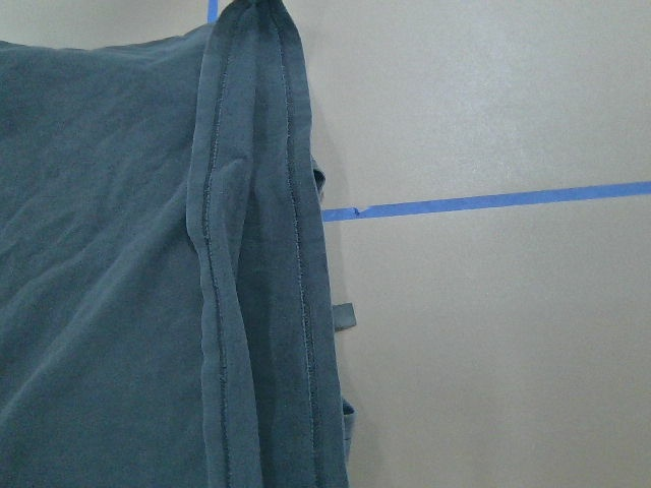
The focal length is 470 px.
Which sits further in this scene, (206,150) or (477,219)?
(206,150)

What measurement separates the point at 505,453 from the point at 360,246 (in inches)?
6.53

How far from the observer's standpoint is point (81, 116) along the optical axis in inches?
16.65

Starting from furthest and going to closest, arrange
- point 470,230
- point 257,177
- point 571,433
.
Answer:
point 257,177 → point 470,230 → point 571,433

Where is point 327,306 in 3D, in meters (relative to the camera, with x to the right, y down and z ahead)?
(0.000, 0.045, 0.332)

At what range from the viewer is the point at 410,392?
312mm

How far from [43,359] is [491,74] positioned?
0.417 metres

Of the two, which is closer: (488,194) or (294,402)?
(294,402)

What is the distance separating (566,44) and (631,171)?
123 mm

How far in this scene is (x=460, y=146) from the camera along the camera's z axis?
0.369 metres

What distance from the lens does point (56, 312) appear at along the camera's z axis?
1.196ft

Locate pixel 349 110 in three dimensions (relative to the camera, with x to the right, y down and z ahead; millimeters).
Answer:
(19, -112, 398)

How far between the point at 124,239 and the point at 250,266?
0.110 m

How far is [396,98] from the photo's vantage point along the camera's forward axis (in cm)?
39.4

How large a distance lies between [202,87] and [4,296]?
0.234 m

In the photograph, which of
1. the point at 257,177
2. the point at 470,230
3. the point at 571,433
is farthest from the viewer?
the point at 257,177

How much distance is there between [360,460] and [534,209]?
21.2 centimetres

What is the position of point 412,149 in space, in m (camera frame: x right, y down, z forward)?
(0.068, -0.074, 0.374)

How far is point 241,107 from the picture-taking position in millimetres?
395

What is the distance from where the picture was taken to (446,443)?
29.8cm

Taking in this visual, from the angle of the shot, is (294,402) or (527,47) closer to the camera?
(294,402)

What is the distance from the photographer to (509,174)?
35.5 cm

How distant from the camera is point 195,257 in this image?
14.08 inches
